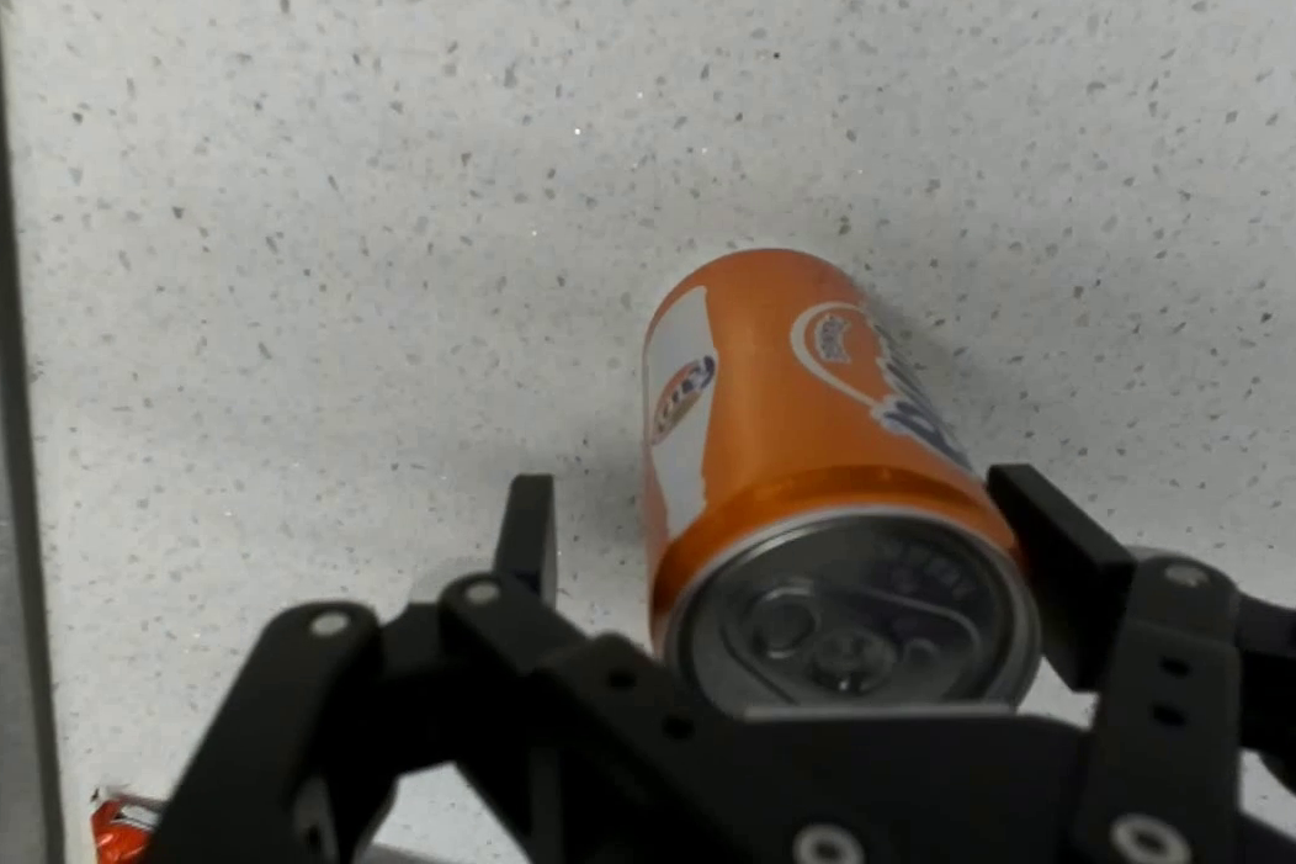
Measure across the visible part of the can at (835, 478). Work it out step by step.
Physical size: about 5.2 cm
Endpoints: (644, 485), (973, 473)
Size in the image = sqrt((973 - 644)^2 + (485 - 473)^2) = 329 px
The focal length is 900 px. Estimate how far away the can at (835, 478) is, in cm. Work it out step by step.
Depth = focal length * physical size / size in the image = 900 * 5.2 / 329 = 14.2 cm
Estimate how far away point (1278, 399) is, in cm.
22.2
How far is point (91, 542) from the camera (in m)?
0.25
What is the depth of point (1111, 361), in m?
0.22
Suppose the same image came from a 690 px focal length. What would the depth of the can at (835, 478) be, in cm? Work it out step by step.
Depth = focal length * physical size / size in the image = 690 * 5.2 / 329 = 10.9 cm
